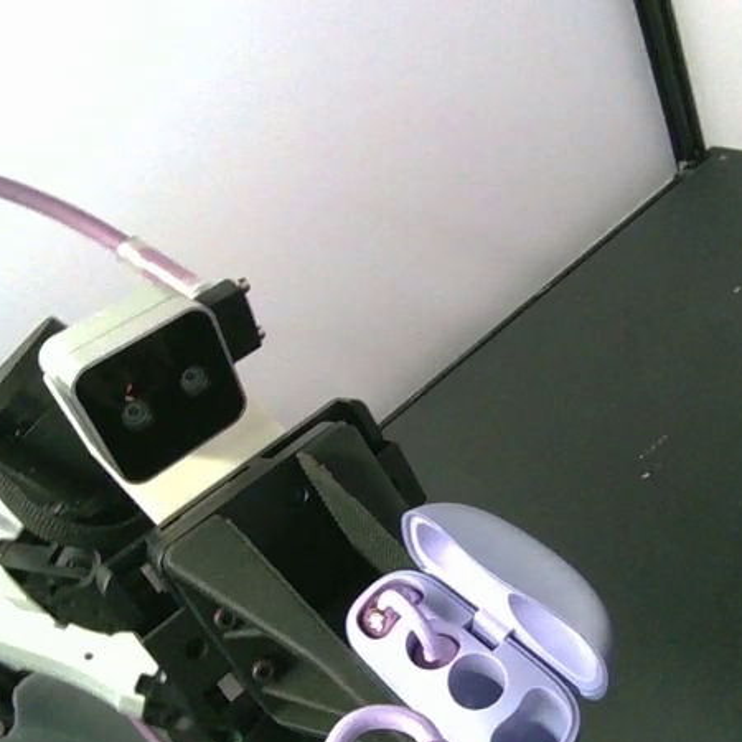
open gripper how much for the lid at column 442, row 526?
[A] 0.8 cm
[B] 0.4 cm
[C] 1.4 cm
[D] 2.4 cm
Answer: [D]
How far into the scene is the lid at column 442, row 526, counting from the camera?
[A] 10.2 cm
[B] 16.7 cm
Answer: [B]
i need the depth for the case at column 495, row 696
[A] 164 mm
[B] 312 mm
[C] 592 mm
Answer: [A]
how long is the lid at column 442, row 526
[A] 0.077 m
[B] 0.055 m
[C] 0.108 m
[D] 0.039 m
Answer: [B]
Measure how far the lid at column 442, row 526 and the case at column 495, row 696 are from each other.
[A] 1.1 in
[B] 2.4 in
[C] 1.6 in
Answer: [C]
